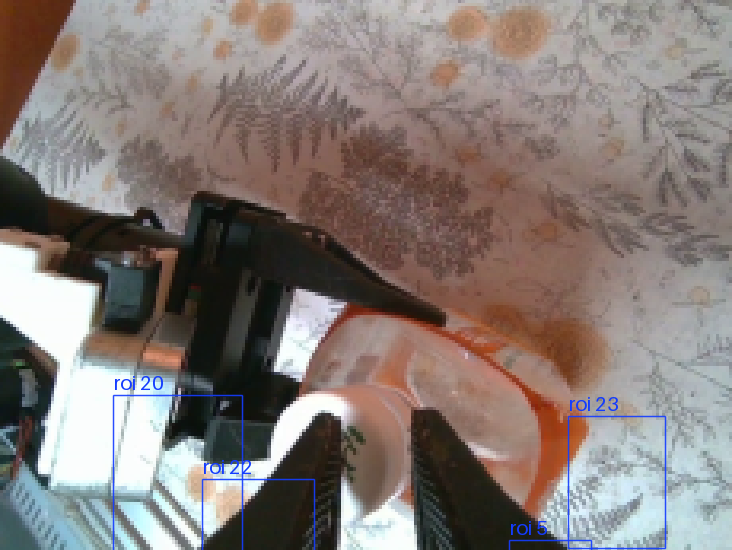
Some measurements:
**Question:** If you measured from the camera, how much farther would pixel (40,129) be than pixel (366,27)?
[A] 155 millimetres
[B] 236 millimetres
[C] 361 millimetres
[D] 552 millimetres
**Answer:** [A] 155 millimetres

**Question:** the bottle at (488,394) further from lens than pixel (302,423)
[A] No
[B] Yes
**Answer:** [B] Yes

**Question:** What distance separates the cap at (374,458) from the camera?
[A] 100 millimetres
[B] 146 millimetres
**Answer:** [A] 100 millimetres

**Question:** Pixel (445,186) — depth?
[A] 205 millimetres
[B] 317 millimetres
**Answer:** [B] 317 millimetres

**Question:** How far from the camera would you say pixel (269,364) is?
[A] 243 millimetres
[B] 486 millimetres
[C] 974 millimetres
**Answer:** [A] 243 millimetres

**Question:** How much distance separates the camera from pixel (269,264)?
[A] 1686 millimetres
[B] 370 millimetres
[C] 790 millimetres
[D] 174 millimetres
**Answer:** [D] 174 millimetres

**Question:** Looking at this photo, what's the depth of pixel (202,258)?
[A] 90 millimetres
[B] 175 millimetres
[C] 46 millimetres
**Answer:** [B] 175 millimetres

